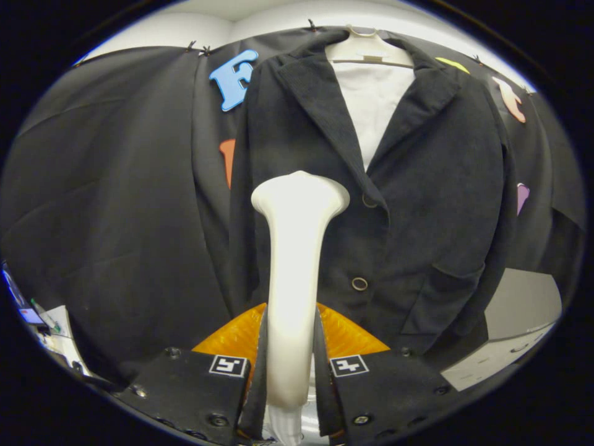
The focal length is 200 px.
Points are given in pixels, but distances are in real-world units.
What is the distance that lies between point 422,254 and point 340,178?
15.0 cm

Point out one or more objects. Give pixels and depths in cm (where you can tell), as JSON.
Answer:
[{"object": "white shirt", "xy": [372, 105], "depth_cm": 19.8}, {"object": "dark corduroy jacket", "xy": [424, 205], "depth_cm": 20.1}, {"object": "pale hanger", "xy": [368, 51]}, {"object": "white garment steamer", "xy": [294, 260], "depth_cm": 13.1}]

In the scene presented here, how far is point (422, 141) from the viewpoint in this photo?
0.18 metres

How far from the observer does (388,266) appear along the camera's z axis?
23.4 centimetres

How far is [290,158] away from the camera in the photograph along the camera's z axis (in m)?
0.25

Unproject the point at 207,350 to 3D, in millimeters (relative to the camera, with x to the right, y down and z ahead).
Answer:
(-44, 72, 70)

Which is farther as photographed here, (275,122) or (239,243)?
(239,243)

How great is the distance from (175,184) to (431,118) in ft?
2.93

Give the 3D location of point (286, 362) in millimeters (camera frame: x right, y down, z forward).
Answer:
(-6, 94, 89)

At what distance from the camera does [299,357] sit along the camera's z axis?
0.301 ft

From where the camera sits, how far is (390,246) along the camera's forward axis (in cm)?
23.0

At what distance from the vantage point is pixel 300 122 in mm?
224

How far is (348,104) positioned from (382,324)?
0.37m

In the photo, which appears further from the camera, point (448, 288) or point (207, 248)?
point (207, 248)

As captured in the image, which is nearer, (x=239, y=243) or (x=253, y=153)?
(x=253, y=153)

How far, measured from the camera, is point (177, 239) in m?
0.79

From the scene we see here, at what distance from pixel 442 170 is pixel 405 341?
0.30m

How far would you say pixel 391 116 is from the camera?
0.19 meters
